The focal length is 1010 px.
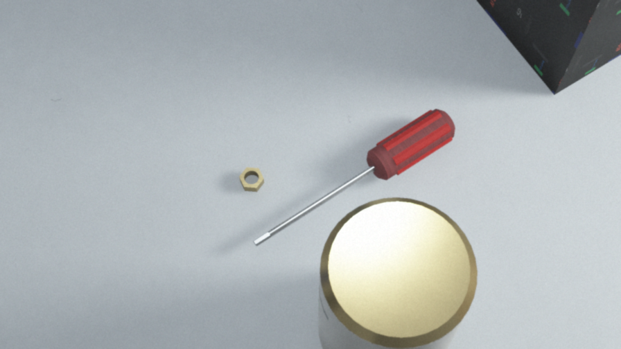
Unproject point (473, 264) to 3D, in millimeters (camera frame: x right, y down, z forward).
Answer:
(76, 42, 471)

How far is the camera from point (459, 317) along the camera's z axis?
46.1 centimetres

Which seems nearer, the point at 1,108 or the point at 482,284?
the point at 482,284

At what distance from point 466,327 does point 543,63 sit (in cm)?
17.1

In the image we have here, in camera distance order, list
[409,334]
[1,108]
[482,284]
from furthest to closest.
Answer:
1. [1,108]
2. [482,284]
3. [409,334]

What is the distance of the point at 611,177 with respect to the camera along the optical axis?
60.5cm

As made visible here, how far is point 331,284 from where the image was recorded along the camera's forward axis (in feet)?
1.525

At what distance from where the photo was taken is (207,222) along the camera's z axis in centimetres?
59.4

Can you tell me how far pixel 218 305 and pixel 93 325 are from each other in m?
0.072

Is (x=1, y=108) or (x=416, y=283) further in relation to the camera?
(x=1, y=108)

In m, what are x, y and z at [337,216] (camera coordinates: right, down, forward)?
(0.016, 0.025, 0.595)

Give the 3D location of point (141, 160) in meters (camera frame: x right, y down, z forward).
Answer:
(-0.103, -0.008, 0.609)

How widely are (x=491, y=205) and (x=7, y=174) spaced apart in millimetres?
291

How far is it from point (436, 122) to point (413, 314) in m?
0.168

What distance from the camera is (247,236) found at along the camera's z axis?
1.937 feet

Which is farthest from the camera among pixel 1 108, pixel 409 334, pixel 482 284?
pixel 1 108

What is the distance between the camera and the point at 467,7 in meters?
0.652

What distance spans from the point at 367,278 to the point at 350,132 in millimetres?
168

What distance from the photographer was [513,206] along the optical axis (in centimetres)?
59.8

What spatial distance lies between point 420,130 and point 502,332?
12.6 centimetres

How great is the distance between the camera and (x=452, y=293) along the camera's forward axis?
0.463 metres

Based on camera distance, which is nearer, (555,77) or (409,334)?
(409,334)

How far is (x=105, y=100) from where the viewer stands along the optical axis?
2.051 ft
